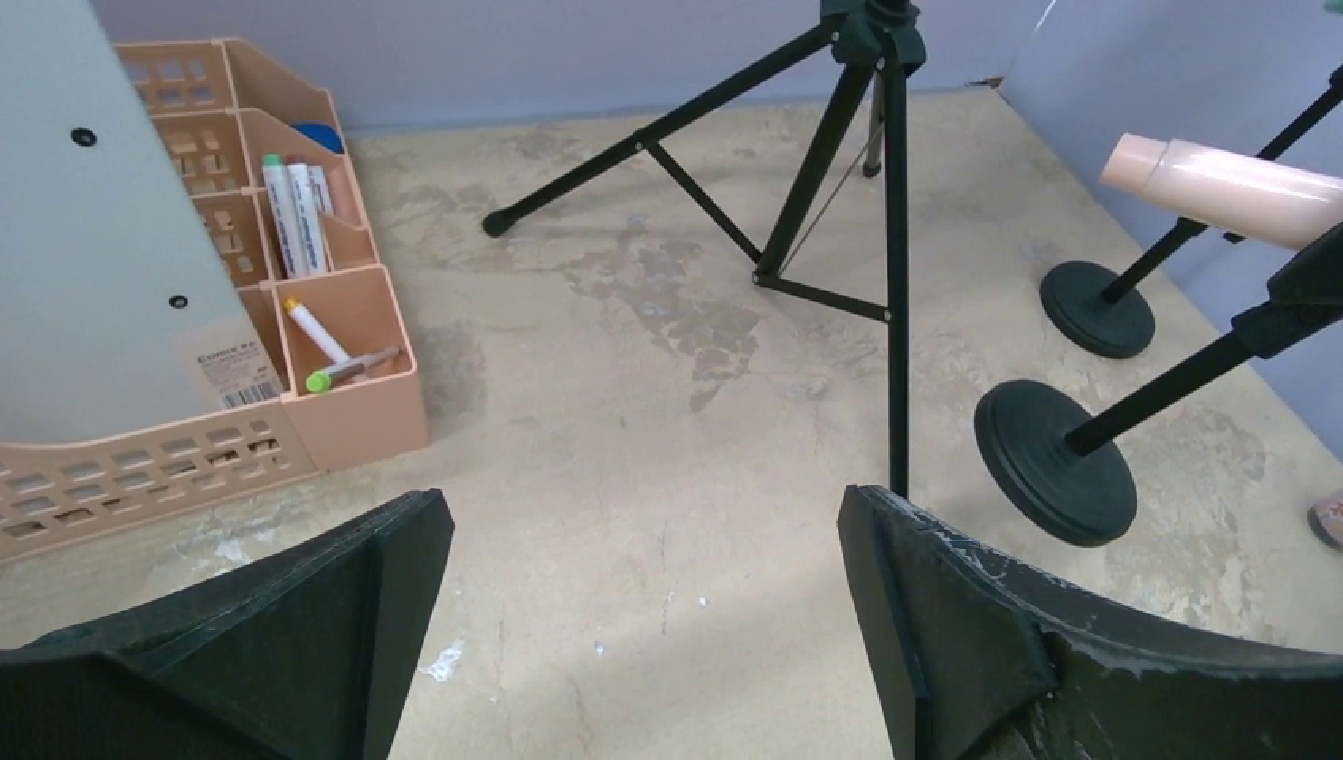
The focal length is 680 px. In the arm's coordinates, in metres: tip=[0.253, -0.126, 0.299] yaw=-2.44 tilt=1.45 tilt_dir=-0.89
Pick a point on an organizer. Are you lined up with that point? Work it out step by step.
Organizer: pixel (179, 482)
Spot straight below the gripper: (567, 722)
Offset right in the picture ≈ -0.227 m
Offset up in the picture ≈ 0.107 m
Picture right, in the arm's axes = (cos(yaw), sin(yaw)) = (cos(-2.44), sin(-2.44)) = (-0.764, -0.645)
Picture up, in the arm's axes = (-sin(yaw), cos(yaw)) = (0.645, -0.764)
Move = offset right · picture right + offset up · picture up = -0.227 · (-0.764, -0.645) + 0.107 · (0.645, -0.764) = (0.242, 0.065) m
Goal = tip + move = (0.253, -0.126) + (0.242, 0.065) = (0.495, -0.061) m
Distance to move = √(0.242² + 0.065²) = 0.251 m
Lined up (within 0.02 m)? 0.251 ≥ 0.02, so no
